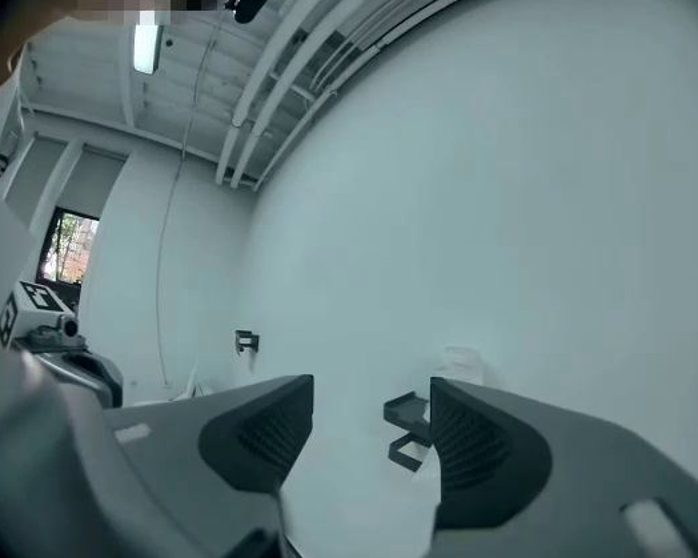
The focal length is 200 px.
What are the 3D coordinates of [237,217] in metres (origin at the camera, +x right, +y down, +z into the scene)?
(-1.269, -0.694, 2.130)

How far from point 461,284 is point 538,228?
0.148m

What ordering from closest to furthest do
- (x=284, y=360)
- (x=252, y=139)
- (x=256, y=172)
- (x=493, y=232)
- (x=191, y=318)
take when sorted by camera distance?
(x=493, y=232)
(x=284, y=360)
(x=252, y=139)
(x=191, y=318)
(x=256, y=172)

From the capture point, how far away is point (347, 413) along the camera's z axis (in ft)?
1.411

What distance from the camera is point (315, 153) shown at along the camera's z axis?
3.441 feet

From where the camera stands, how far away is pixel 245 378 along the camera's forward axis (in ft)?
3.931

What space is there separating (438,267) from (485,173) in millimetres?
197

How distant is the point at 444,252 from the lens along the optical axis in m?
0.336

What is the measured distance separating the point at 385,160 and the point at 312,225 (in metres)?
0.393

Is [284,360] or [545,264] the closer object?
[545,264]

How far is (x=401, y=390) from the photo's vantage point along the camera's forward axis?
33.5 centimetres

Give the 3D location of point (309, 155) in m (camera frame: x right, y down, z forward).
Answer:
(-0.249, -0.750, 1.119)

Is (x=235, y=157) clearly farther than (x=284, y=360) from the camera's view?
Yes

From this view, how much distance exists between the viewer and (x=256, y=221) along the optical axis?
187.7cm

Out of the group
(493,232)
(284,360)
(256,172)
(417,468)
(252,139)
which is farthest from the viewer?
(256,172)

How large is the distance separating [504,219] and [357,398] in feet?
1.512

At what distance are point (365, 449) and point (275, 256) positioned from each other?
1017mm

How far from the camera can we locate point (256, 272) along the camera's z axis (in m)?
1.405

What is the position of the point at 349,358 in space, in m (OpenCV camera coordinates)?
(0.000, 0.192, 0.465)

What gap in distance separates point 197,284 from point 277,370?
1.609 m

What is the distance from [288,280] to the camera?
87.7 centimetres

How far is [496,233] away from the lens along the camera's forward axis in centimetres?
26.7
